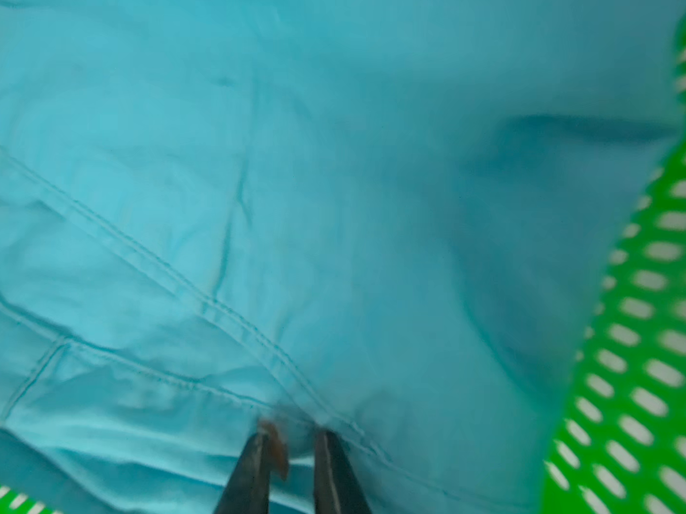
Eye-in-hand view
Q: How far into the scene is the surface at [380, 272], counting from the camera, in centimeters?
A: 9.1 centimeters
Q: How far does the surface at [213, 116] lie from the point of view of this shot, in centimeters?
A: 8.5 centimeters
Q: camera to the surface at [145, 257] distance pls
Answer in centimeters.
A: 8.9 centimeters
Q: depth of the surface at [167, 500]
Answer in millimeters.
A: 93 millimeters
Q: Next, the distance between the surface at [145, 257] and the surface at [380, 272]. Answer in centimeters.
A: 6.8 centimeters
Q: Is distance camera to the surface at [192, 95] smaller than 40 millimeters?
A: no
